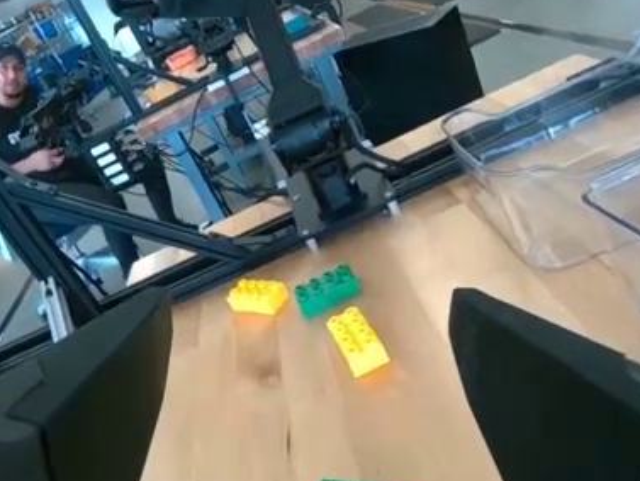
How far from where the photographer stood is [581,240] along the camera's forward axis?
18.40 inches

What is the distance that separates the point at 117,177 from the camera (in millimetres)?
1893

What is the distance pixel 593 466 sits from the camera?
73 mm

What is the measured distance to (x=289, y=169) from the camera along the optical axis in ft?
2.136

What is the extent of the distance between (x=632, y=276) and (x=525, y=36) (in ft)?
10.547

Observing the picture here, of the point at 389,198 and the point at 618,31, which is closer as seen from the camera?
the point at 389,198

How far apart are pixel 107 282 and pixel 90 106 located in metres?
1.459

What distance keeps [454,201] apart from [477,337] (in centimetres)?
53.6

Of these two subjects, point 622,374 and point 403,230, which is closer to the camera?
point 622,374

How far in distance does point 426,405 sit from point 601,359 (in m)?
0.347

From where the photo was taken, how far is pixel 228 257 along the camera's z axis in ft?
2.196

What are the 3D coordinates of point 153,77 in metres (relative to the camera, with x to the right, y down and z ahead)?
(-0.644, -0.630, 2.034)

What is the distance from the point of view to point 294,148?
625 millimetres

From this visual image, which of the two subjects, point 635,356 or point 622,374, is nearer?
point 622,374

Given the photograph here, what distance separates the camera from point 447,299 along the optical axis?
0.495m

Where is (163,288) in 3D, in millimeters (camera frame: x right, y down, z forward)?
(-204, 62, 695)

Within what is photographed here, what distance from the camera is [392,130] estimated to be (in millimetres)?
2579
